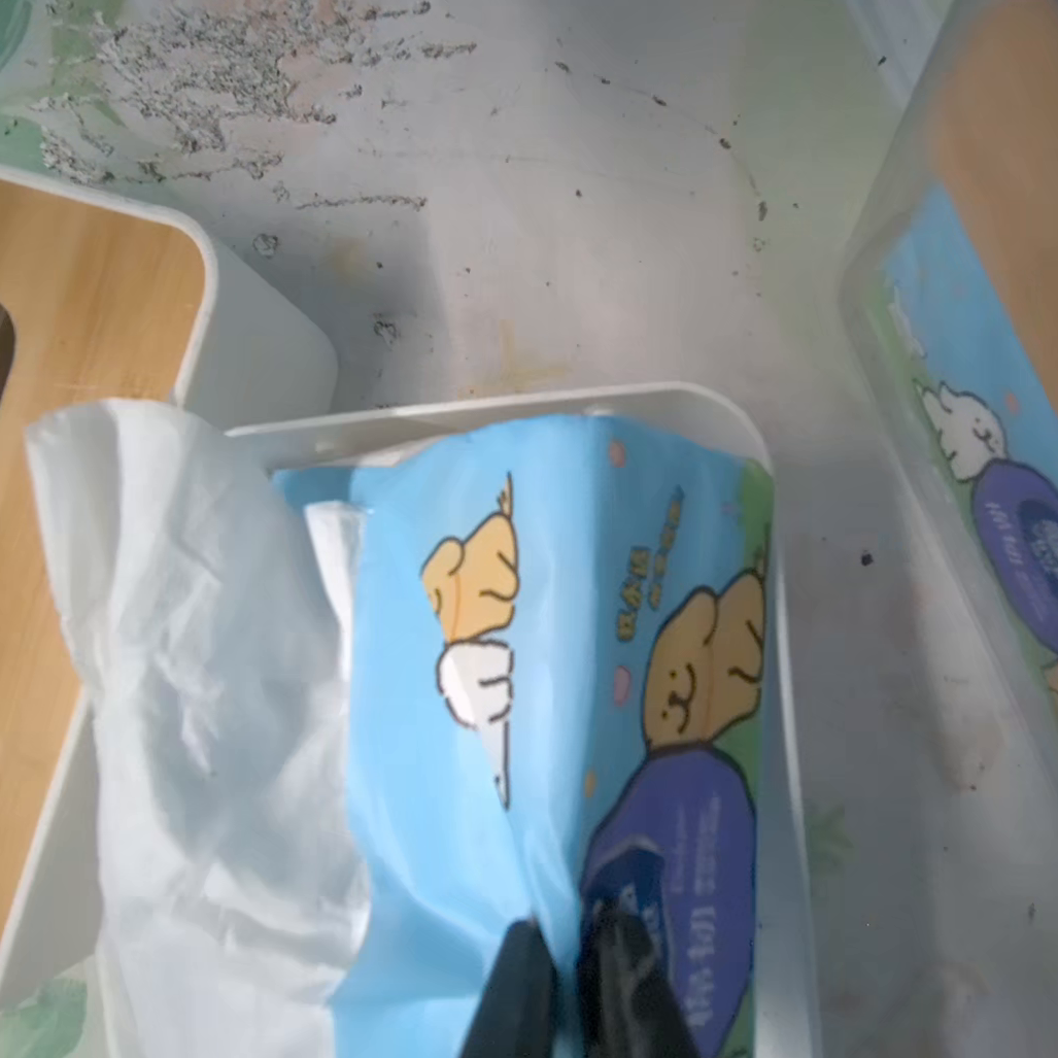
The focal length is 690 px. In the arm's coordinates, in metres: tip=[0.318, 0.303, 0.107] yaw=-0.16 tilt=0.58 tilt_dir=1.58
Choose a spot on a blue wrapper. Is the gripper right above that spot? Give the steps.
Blue wrapper: at (521, 655)
Going straight down, the gripper lands at: (562, 943)
Error right in the image ≈ -0.005 m
Error up in the image ≈ 0.037 m
Image right, in the arm's axes = (cos(yaw), sin(yaw)) = (cos(-0.16), sin(-0.16)) = (0.987, -0.159)
Image up, in the arm's axes = (-sin(yaw), cos(yaw)) = (0.159, 0.987)
Move = error right × image right + error up × image up = -0.005 × (0.987, -0.159) + 0.037 × (0.159, 0.987) = (0.001, 0.037) m
Goal = tip + move = (0.318, 0.303) + (0.001, 0.037) = (0.319, 0.340) m
Distance to move = √(0.001² + 0.037²) = 0.037 m
Lined up (within 0.02 m)? 0.037 ≥ 0.02, so no
